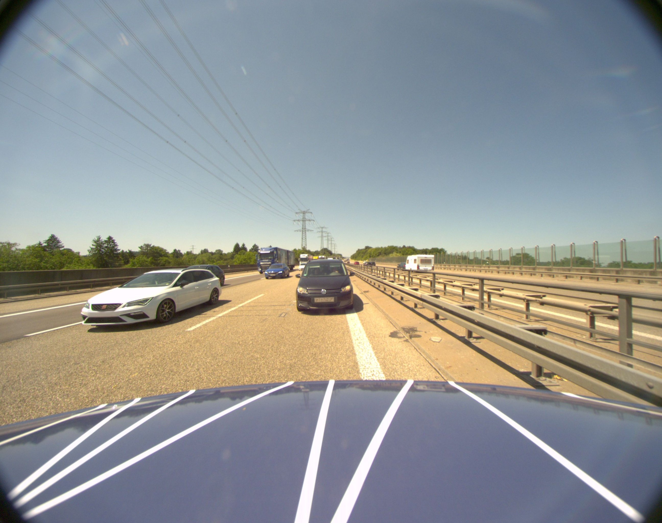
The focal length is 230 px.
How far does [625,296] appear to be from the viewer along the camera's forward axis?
39.0 ft

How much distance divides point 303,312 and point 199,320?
128 inches

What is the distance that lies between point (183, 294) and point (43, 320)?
484 cm

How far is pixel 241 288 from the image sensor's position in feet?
50.6

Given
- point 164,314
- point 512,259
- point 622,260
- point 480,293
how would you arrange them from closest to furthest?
point 164,314 < point 480,293 < point 622,260 < point 512,259

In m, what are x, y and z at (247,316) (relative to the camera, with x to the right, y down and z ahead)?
(-2.67, 1.64, 7.30)

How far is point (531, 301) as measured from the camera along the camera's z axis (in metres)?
5.70

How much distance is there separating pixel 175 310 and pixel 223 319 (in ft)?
4.34

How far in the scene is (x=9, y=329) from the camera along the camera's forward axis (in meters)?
6.61

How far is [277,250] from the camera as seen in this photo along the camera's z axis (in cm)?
3572

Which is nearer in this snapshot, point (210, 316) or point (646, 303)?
point (210, 316)

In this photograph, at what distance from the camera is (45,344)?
516 centimetres

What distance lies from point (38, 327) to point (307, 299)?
7.79 m

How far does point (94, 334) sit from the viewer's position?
5.89 meters

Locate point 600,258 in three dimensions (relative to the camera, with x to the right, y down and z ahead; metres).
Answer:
(24.22, -0.50, 21.02)

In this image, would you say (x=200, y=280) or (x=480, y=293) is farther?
(x=200, y=280)

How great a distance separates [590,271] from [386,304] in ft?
84.3

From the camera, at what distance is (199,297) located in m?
7.87

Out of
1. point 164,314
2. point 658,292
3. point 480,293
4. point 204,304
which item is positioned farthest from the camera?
point 658,292

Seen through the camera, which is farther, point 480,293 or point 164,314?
point 480,293

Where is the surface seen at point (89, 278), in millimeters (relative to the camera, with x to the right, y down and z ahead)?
(-16755, 1034, 16045)

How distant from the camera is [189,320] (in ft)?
23.2

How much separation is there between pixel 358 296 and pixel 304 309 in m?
4.44
